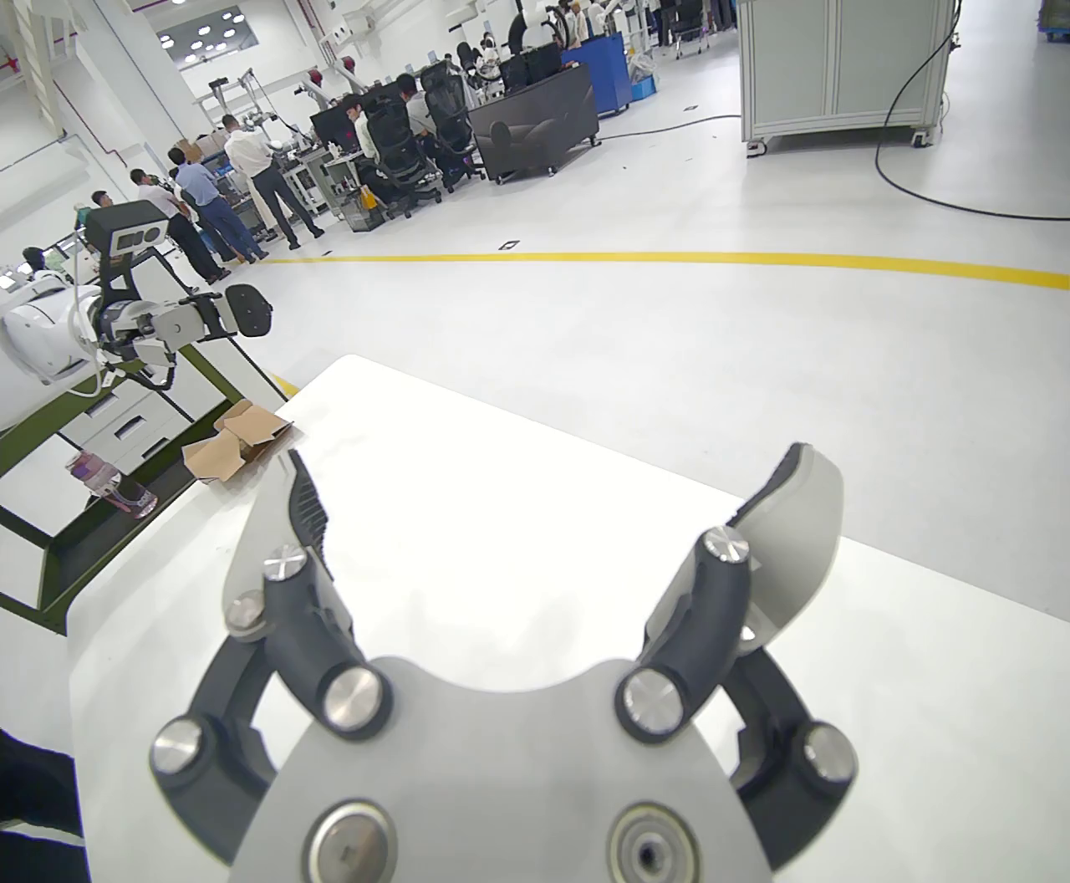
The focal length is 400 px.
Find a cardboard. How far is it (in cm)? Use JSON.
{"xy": [247, 427], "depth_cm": 58.9}
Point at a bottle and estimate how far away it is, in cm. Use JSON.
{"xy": [105, 482], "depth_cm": 82.2}
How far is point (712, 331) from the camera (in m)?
1.414
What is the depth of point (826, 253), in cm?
151.3
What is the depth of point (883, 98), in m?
1.677
